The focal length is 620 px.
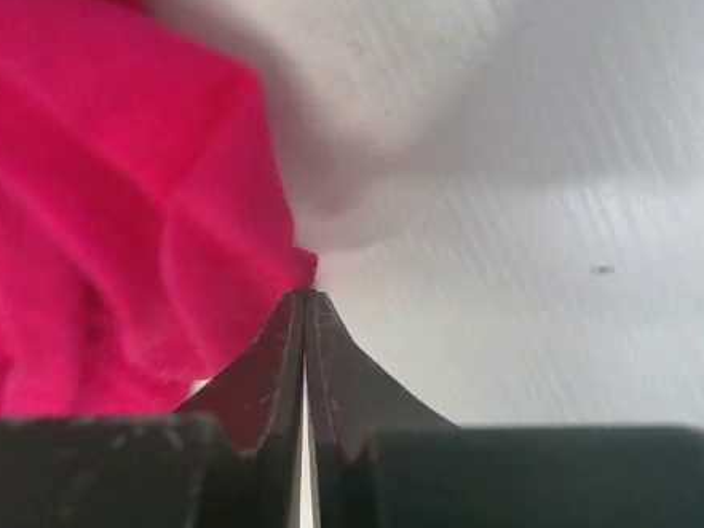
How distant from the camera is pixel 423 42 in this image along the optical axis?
145 millimetres

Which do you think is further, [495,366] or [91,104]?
[495,366]

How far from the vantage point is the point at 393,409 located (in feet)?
0.271

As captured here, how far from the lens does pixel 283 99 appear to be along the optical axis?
17.0cm

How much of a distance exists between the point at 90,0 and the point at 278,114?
57 millimetres

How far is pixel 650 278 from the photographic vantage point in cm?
15.8

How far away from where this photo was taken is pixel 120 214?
17.5cm

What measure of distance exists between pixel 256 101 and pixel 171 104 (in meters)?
0.022

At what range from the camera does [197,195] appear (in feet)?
0.512

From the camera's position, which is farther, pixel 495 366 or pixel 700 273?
pixel 495 366

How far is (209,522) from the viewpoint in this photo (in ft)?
0.120

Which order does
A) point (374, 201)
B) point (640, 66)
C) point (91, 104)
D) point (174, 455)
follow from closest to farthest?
point (174, 455) → point (640, 66) → point (91, 104) → point (374, 201)

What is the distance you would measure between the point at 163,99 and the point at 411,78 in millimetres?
63

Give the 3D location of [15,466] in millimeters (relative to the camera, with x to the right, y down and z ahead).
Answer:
(-18, 11, 32)

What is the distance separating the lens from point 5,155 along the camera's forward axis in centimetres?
16.0

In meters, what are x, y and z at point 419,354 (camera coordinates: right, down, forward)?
(0.021, 0.029, 0.204)

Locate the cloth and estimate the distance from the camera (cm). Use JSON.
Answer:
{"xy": [37, 206], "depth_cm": 16.7}

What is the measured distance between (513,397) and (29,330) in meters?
0.159
